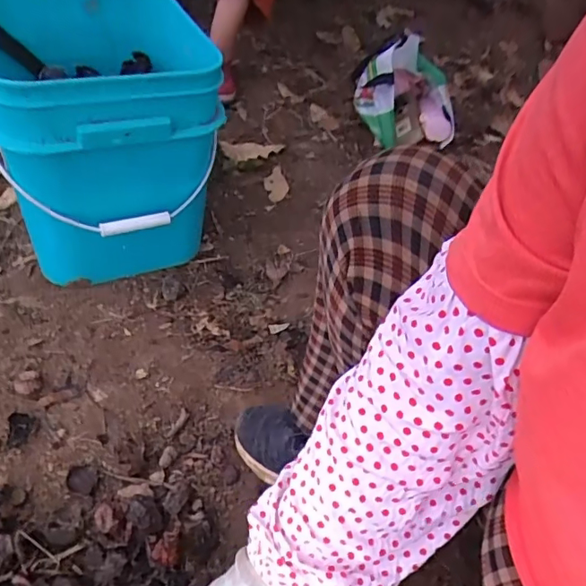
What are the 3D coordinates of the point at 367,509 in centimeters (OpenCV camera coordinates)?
(5.2, 15.1, 36.2)

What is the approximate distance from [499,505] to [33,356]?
651mm

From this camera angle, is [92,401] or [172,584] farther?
[92,401]

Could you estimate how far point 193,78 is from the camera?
0.704 m

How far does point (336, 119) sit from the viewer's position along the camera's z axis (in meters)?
1.503

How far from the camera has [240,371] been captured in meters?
0.766

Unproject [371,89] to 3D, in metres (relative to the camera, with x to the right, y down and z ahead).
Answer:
(0.208, -0.540, 1.375)

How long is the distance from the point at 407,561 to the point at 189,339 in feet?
1.619

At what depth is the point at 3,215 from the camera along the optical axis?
1.008 m

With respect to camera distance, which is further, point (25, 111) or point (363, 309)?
point (25, 111)

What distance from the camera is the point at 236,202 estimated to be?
1090 mm

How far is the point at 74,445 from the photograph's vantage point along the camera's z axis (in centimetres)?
65.7

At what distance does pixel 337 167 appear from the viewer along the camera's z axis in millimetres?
1216

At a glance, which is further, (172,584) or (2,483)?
(2,483)

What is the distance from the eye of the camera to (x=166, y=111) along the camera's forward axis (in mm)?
708

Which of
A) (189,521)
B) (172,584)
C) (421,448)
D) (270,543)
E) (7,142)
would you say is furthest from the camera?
(7,142)

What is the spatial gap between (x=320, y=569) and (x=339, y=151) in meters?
1.083

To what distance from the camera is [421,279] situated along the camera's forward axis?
0.362 metres

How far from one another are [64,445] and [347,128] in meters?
1.070

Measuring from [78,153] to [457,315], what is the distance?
1.854ft

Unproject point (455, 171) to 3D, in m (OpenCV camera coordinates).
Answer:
(0.118, -0.088, 0.377)

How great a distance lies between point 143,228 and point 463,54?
1.737 m

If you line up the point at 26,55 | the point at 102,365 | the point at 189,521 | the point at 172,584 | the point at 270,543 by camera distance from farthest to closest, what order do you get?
the point at 26,55
the point at 102,365
the point at 189,521
the point at 172,584
the point at 270,543
